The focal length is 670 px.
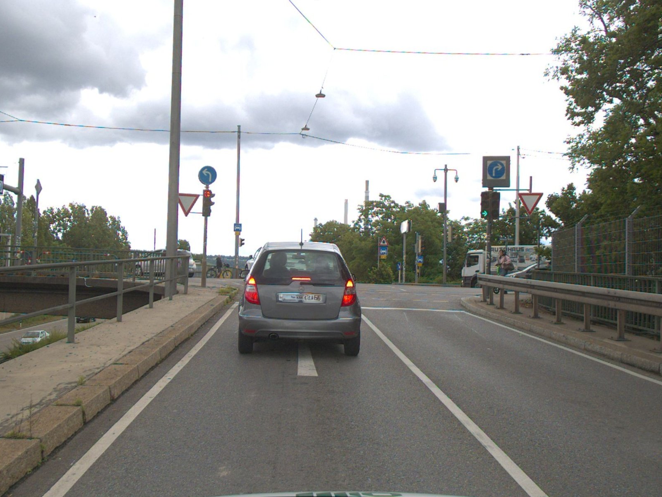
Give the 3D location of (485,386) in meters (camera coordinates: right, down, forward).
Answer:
(1.74, 1.49, 7.63)

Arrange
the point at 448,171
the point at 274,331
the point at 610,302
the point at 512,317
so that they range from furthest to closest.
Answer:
the point at 448,171
the point at 512,317
the point at 610,302
the point at 274,331

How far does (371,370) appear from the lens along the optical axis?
8469 mm

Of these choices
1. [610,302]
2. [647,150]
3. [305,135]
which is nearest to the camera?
[610,302]

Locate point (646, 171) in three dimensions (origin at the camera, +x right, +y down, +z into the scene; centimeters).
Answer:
(786, -183, 1686)

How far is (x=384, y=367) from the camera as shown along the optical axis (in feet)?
28.5

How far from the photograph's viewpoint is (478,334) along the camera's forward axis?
12.7 m

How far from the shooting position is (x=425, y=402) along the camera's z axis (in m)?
6.68

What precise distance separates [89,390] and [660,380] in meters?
6.76

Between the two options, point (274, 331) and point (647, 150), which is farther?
point (647, 150)

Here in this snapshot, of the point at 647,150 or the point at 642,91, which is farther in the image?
the point at 642,91

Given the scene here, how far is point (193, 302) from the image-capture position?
1530 cm

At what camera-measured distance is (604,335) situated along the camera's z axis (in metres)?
11.7

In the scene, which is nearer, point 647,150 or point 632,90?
point 647,150

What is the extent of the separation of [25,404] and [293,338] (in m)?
4.08

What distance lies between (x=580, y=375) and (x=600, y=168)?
14.5 m

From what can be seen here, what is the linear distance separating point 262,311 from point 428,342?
11.5 feet

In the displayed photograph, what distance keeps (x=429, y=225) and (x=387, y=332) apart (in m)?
49.5

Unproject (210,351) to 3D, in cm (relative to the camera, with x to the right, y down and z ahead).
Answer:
(-172, 140, 951)

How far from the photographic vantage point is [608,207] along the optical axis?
17.8 m

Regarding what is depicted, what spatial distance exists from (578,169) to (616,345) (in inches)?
739

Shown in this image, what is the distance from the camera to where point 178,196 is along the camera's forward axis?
60.8 ft

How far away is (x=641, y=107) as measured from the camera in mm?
24571
